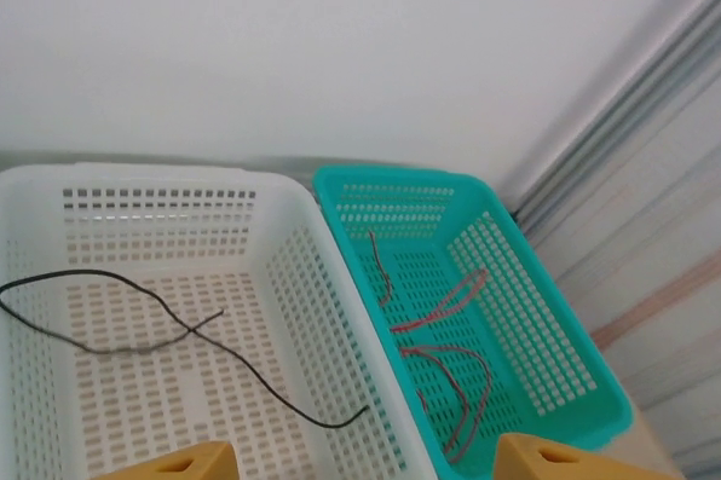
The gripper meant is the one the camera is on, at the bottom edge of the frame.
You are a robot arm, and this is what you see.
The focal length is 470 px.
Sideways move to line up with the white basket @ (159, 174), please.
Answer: Left by 0.175 meters
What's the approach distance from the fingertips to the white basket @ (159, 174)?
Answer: Approximately 0.336 meters
